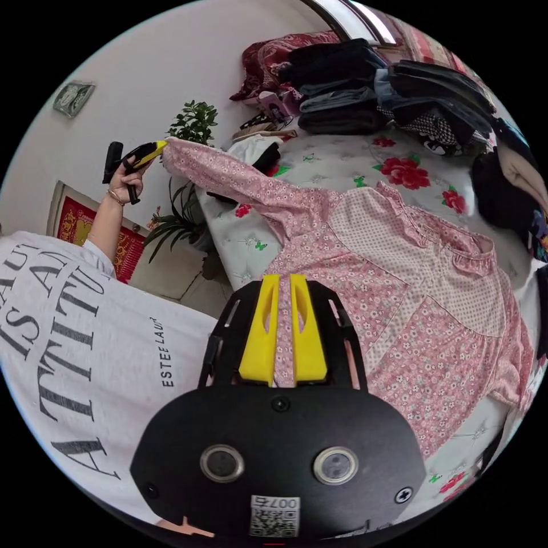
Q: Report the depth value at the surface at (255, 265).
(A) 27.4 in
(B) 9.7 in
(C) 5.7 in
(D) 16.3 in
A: D
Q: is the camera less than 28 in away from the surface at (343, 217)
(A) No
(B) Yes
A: B
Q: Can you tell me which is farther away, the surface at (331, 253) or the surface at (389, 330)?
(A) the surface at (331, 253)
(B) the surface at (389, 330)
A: A
